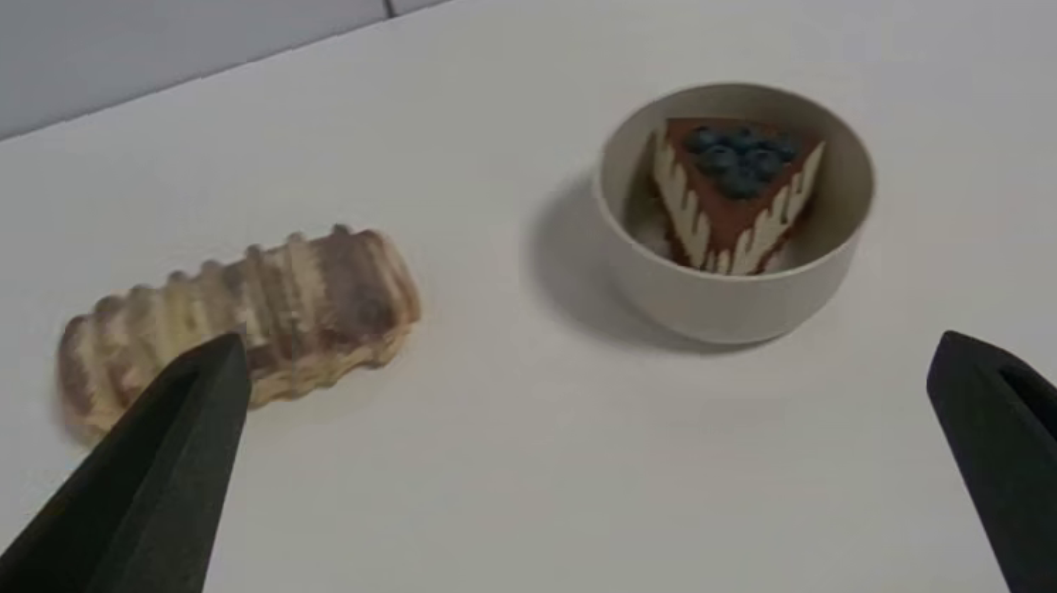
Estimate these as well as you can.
Query: How far does the camera sit from the bowl at (717, 307) (cm)?
Result: 36.3 centimetres.
Query: What is the distance between the camera and the striped bread roll at (313, 300) (cm)?
Result: 38.8 centimetres.
Query: Hey, how wide's the bowl at (717, 307) (cm)?
Result: 11.6 centimetres.
Query: distance the striped bread roll at (313, 300) and the cake slice at (736, 166)
Give it in cm.
Result: 18.6 centimetres.
